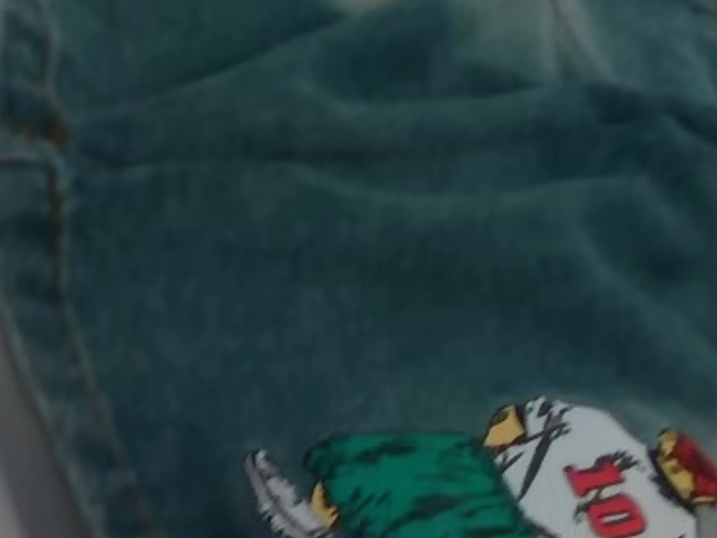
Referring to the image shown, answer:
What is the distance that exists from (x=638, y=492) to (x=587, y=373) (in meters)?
0.031

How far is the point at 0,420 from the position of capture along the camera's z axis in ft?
0.712

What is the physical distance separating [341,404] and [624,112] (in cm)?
16.2

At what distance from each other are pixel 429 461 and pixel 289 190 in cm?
7.2

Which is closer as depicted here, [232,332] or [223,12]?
[232,332]

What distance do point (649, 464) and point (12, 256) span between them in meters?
0.161

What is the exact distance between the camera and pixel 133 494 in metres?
0.213

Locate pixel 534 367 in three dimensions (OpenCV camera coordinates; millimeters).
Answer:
(42, 24, 294)

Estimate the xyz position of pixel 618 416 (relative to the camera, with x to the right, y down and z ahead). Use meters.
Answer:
(0.063, 0.036, 0.301)

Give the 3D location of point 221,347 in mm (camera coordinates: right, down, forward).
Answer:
(-28, 16, 244)

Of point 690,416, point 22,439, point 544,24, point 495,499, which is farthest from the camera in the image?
point 544,24

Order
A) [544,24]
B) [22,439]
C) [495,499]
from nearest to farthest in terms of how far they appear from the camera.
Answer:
[22,439], [495,499], [544,24]

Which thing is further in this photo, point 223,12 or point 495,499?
point 223,12

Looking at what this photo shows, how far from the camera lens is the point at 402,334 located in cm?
27.5

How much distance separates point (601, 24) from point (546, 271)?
17.8 cm

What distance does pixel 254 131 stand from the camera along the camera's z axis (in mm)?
286

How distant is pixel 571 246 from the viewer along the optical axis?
12.66 inches

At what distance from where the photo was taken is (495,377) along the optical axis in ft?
0.933

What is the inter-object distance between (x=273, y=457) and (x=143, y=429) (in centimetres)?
2.7

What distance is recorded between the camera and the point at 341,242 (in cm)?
28.0

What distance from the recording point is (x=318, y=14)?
370 mm

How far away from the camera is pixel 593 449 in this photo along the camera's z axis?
28.9 cm
